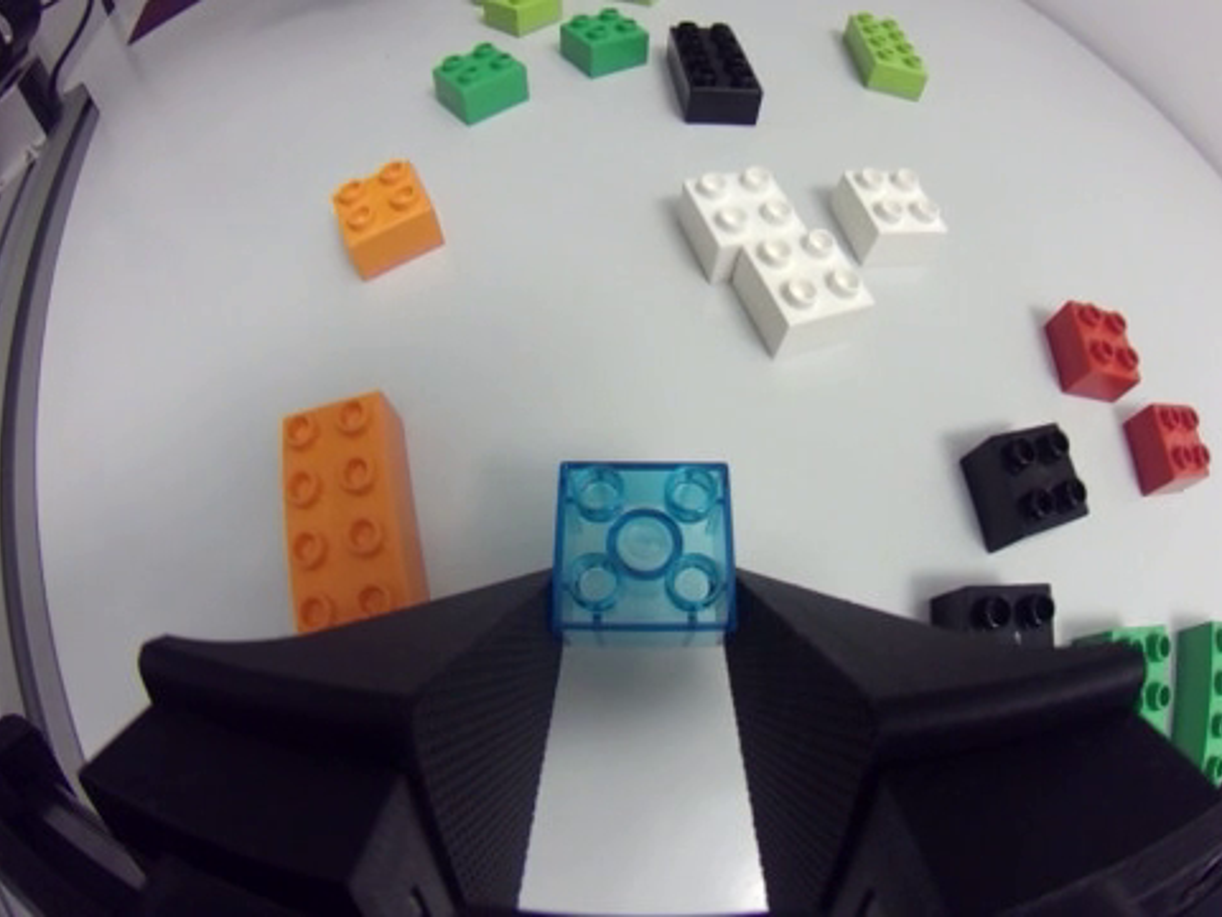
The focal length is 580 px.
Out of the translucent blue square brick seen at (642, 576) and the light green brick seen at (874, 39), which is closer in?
the translucent blue square brick

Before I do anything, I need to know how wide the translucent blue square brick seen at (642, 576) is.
about 1.3 in

